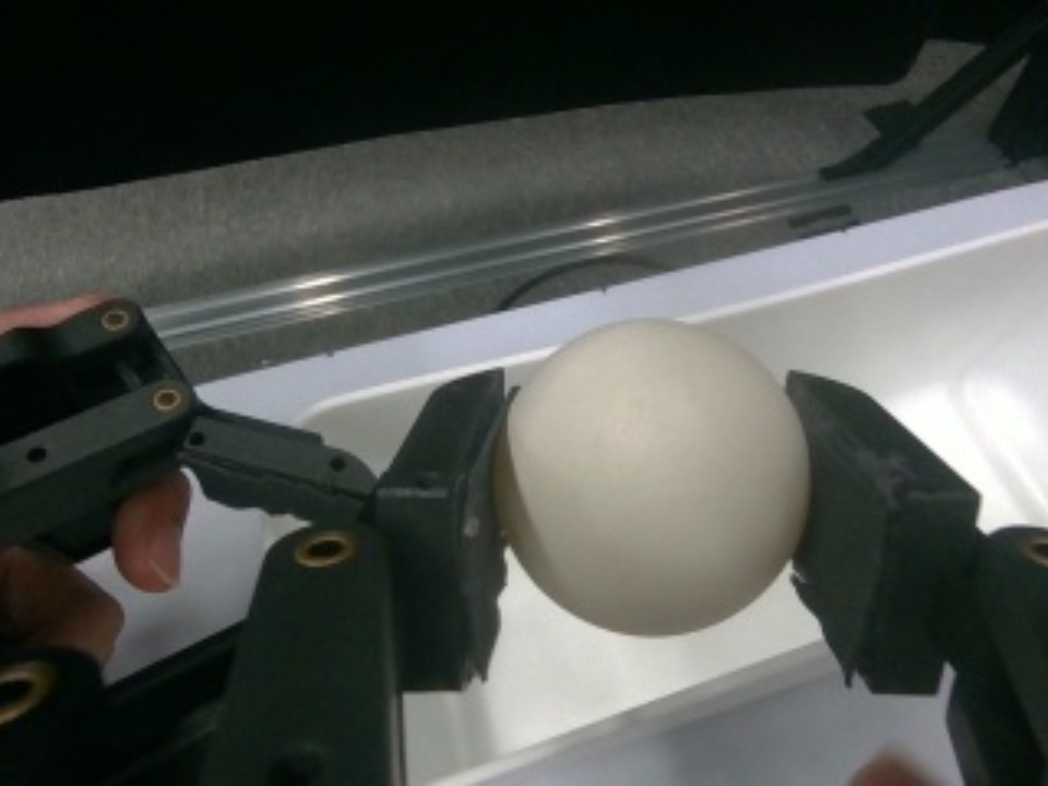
0.7 inches wide hole, the white ball pass or not
a. No
b. Yes
Answer: a.
Estimate depth: the white ball.
a. 6.8 inches
b. 3.1 inches
Answer: b.
how far is it the white ball at (656, 476) to the long white bin at (1029, 329)
a. 16.3 inches
b. 5.9 inches
c. 9.8 inches
Answer: c.
